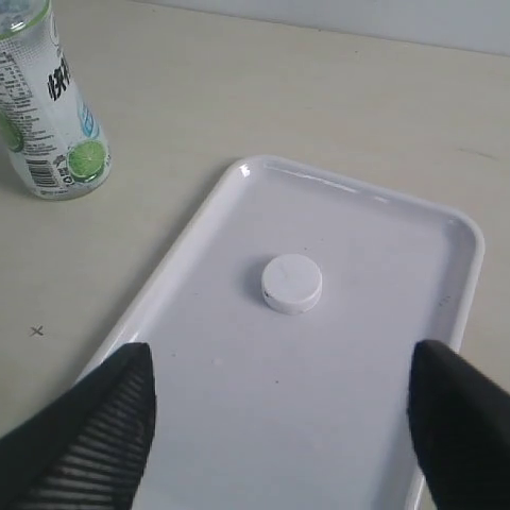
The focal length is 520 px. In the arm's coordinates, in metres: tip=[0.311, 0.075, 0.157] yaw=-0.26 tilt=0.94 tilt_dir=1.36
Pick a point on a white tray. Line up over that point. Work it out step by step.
White tray: pixel (283, 417)
Where the gripper would land: (296, 495)
Error right in the picture ≈ -0.007 m
Error up in the picture ≈ 0.039 m
Picture right, in the arm's axes = (cos(yaw), sin(yaw)) = (cos(-0.26), sin(-0.26)) = (0.966, -0.257)
Picture up, in the arm's axes = (-sin(yaw), cos(yaw)) = (0.257, 0.966)
Move = error right × picture right + error up × picture up = -0.007 × (0.966, -0.257) + 0.039 × (0.257, 0.966) = (0.003, 0.039) m
Target = tip + move = (0.311, 0.075) + (0.003, 0.039) = (0.314, 0.114) m
Length of the move = √(0.003² + 0.039²) = 0.039 m
Already lined up (within 0.02 m)? 0.039 ≥ 0.02, so no
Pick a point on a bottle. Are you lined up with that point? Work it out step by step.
Bottle: pixel (4, 41)
Where the gripper would land: (296, 495)
Error right in the picture ≈ -0.162 m
Error up in the picture ≈ 0.221 m
Picture right, in the arm's axes = (cos(yaw), sin(yaw)) = (cos(-0.26), sin(-0.26)) = (0.966, -0.257)
Picture up, in the arm's axes = (-sin(yaw), cos(yaw)) = (0.257, 0.966)
Move = error right × picture right + error up × picture up = -0.162 × (0.966, -0.257) + 0.221 × (0.257, 0.966) = (-0.100, 0.255) m
Target = tip + move = (0.311, 0.075) + (-0.100, 0.255) = (0.211, 0.330) m
Length of the move = √((-0.100)² + 0.255²) = 0.274 m
Lined up (within 0.02 m)? 0.274 ≥ 0.02, so no
